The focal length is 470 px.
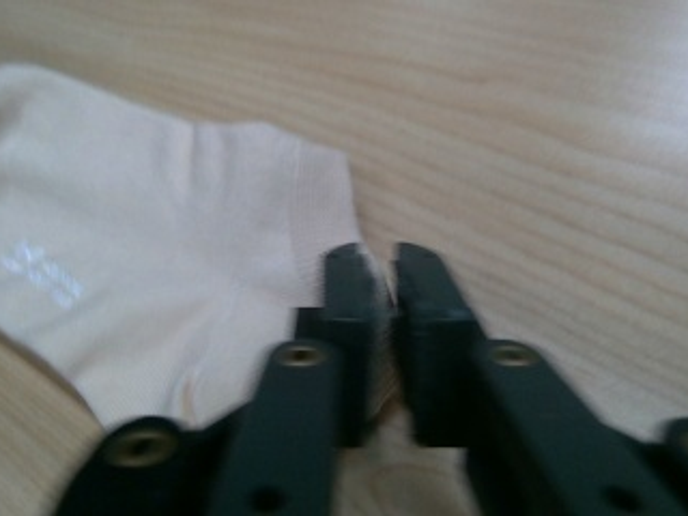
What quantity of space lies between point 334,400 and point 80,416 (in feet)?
0.262

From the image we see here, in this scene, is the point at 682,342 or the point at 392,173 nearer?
the point at 682,342

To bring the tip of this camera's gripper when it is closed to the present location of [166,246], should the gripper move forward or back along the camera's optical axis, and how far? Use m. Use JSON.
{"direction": "forward", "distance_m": 0.019}

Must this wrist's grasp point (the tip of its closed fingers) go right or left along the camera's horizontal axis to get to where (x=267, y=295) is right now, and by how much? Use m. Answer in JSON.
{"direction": "left", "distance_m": 0.026}

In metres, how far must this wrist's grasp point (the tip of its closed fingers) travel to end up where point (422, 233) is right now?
0.029

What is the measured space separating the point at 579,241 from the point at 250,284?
8.8 cm

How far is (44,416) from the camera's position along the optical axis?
4.78 inches

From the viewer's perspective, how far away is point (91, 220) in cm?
14.3

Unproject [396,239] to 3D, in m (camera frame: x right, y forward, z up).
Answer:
(0.015, 0.132, 0.005)

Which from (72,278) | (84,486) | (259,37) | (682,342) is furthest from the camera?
(259,37)

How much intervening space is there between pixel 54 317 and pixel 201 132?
0.073 meters

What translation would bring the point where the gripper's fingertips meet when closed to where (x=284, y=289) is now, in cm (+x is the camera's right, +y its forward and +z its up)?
(-2.2, -0.1, -0.1)

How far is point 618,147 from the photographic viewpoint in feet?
0.457

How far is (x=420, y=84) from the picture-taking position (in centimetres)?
16.5

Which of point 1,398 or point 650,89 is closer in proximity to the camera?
point 1,398

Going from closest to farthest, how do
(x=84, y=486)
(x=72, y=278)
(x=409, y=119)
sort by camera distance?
1. (x=84, y=486)
2. (x=72, y=278)
3. (x=409, y=119)

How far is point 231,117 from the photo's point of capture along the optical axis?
0.561 feet

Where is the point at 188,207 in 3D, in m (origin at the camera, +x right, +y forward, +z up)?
(-0.045, 0.135, 0.015)

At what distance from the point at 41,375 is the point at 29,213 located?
5.9cm

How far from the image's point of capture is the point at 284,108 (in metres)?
0.170

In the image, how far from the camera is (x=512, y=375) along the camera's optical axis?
0.215ft

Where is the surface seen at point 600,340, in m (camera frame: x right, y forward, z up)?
(0.061, 0.111, -0.020)

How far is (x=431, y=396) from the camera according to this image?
0.247ft

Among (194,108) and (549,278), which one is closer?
(549,278)

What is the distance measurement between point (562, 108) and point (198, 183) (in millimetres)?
117

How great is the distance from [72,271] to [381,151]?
0.099 meters

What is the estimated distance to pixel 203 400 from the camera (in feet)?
0.325
